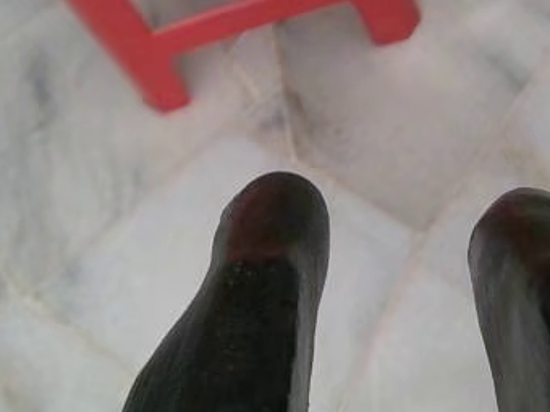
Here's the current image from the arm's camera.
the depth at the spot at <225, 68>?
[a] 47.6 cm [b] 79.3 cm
b
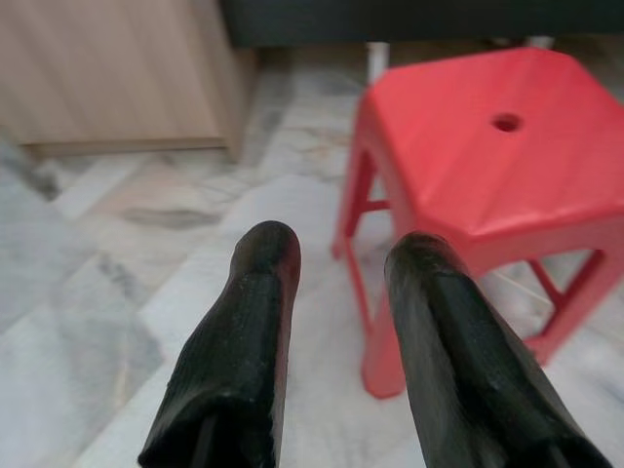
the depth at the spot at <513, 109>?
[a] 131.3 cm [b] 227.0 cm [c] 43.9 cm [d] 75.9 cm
c
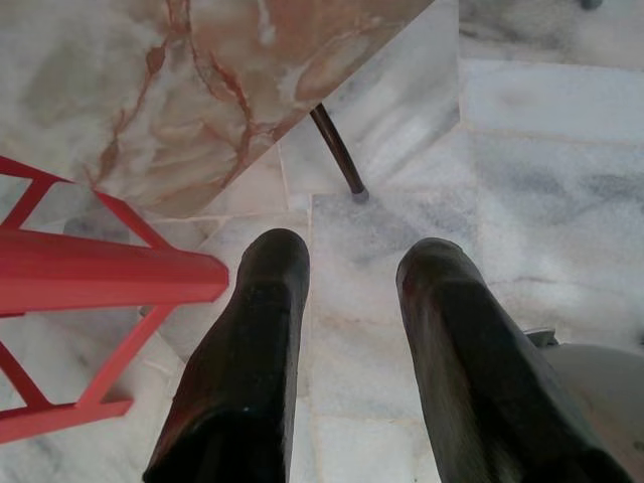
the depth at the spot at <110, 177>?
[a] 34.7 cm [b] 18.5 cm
a
